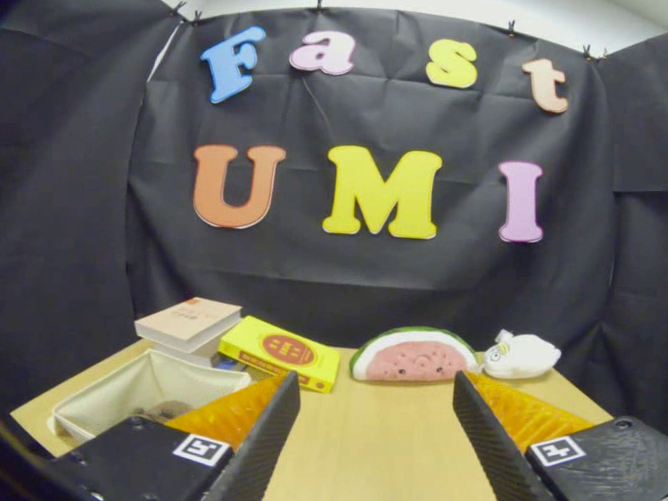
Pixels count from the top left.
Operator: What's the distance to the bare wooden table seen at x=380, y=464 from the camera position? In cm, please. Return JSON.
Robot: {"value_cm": 38.1}
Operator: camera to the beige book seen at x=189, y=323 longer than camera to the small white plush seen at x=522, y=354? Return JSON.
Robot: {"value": true}
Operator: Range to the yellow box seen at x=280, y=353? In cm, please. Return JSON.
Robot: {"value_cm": 66.7}
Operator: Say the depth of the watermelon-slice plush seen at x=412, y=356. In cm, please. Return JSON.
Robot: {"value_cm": 64.4}
